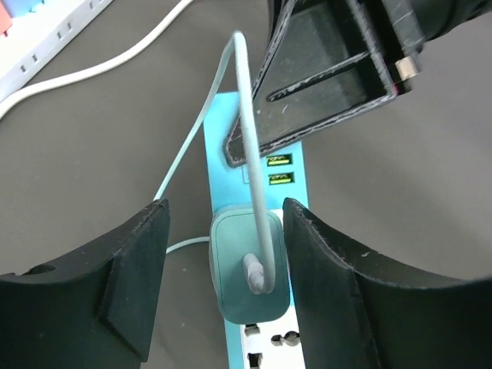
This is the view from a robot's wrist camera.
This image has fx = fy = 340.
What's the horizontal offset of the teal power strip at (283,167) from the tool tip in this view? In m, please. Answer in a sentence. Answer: The side offset from the fingertips to the teal power strip at (283,167) works out to 0.029 metres to the right.
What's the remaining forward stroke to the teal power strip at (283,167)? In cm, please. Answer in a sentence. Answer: Along where the gripper points, the separation between its tips and the teal power strip at (283,167) is 2.4 centimetres.
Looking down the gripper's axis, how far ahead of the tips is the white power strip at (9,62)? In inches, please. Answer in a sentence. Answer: The fingertips would draw even with the white power strip at (9,62) after a forward move of 5.4 inches.
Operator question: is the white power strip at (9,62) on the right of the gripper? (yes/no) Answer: no
